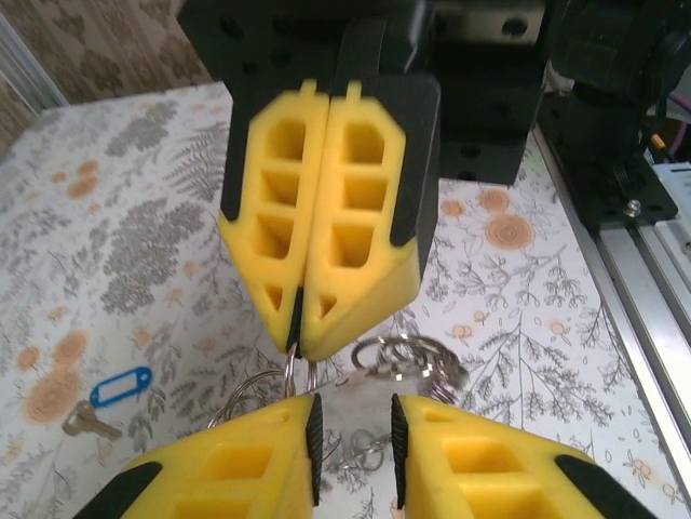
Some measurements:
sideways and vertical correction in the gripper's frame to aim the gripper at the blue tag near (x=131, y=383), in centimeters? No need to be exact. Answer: left: 17 cm, down: 16 cm
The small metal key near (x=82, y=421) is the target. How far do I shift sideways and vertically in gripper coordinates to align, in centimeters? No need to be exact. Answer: left: 21 cm, down: 18 cm
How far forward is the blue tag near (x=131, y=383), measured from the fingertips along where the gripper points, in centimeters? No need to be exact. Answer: 18 cm
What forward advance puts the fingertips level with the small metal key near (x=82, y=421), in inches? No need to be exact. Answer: 6 in
